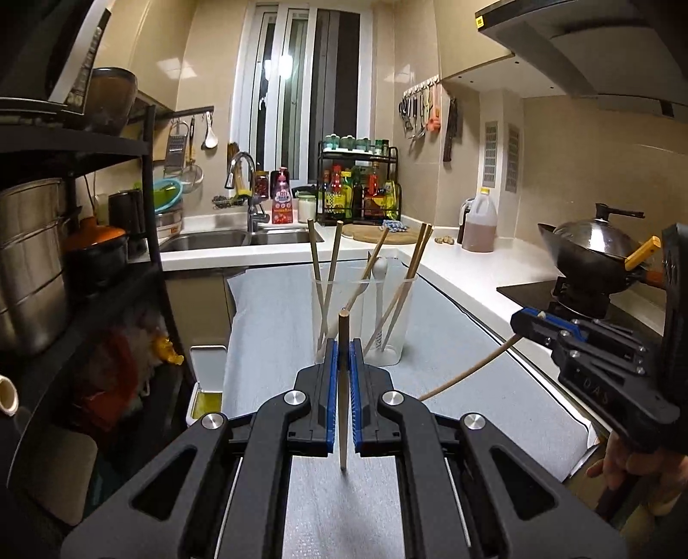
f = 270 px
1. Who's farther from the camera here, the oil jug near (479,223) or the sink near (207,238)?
The sink.
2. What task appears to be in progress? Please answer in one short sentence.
Chopsticks appear to be being placed into or taken out of a clear container.
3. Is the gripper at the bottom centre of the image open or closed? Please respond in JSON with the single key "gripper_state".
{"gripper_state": "closed"}
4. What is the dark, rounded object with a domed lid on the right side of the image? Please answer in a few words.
A wok with a lid
